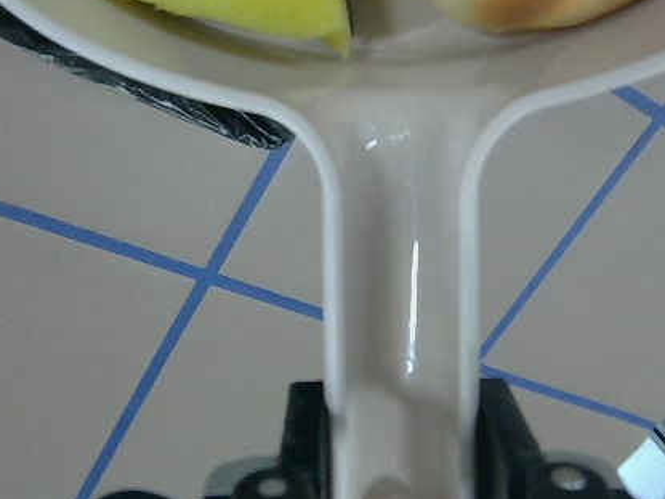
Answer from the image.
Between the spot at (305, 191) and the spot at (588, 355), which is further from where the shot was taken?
The spot at (588, 355)
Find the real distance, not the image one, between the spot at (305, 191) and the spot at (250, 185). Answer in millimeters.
36 mm
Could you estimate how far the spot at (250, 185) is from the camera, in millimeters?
468 mm
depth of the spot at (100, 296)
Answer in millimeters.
481 mm
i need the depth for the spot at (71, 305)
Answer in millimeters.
478 mm
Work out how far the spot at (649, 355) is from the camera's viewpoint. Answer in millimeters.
657 mm
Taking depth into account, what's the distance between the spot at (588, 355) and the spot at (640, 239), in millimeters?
114 mm
